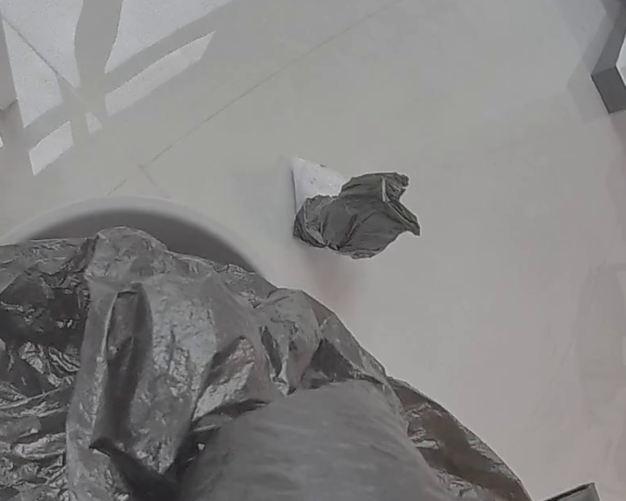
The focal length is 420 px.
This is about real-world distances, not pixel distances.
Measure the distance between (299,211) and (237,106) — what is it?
0.520 feet

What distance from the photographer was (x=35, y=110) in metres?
0.402

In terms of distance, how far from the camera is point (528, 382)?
0.825 metres

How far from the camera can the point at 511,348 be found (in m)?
0.796

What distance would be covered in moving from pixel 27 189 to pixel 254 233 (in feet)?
0.902

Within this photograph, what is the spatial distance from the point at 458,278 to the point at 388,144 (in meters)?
0.243

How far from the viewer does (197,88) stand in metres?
0.517

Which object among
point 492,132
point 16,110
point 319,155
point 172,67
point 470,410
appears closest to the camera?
point 16,110

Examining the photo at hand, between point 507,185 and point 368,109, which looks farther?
point 507,185

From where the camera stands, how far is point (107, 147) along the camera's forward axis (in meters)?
0.442

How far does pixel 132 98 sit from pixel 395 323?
1.542ft

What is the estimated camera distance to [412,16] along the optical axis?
2.572 feet

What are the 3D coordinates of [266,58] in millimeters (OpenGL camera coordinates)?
(-52, 271, -583)

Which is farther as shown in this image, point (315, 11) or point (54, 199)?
point (315, 11)

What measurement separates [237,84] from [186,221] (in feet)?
1.231

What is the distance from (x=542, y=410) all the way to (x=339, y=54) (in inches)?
31.02

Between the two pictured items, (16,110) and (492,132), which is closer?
(16,110)

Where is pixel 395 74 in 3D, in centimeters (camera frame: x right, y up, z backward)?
(14.7, 29.3, -71.8)

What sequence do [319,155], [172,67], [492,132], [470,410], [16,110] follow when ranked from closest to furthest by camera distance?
[16,110], [172,67], [319,155], [470,410], [492,132]

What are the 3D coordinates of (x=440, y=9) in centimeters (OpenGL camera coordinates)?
(28.1, 48.7, -84.2)

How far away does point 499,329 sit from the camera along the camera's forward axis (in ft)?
2.551

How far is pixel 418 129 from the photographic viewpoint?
723 mm

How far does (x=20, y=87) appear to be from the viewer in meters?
0.396
